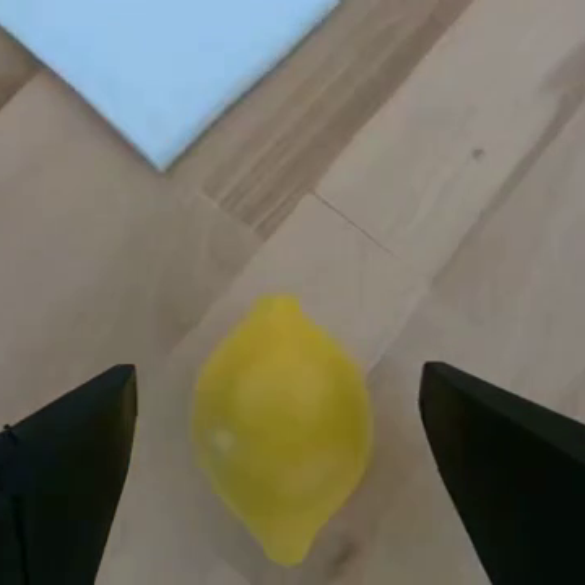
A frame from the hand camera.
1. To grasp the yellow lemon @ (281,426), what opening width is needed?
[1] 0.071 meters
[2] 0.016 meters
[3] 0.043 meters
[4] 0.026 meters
3
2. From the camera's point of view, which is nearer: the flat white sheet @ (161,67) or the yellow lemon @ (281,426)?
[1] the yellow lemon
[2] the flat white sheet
1
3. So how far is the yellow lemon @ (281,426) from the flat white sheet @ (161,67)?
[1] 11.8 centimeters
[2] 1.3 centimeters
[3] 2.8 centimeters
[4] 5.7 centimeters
1
